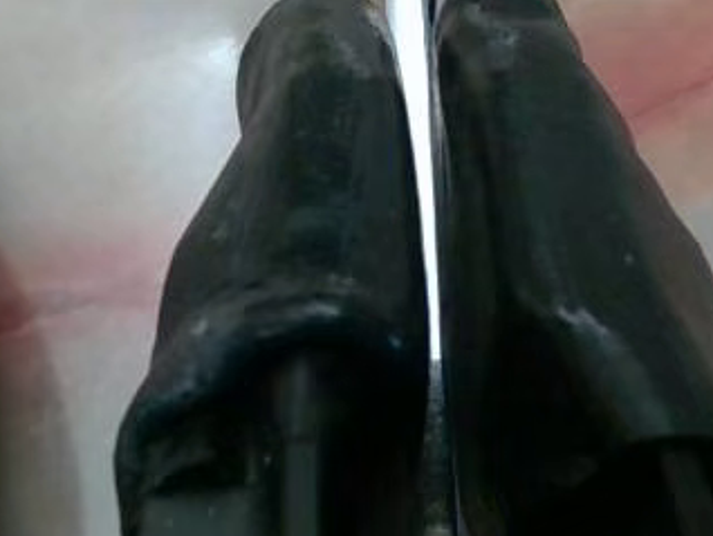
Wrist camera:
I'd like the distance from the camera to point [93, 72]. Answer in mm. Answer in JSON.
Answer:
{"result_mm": 109}
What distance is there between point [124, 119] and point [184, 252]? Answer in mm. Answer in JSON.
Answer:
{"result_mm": 30}
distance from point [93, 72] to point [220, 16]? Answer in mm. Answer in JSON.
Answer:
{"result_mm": 17}
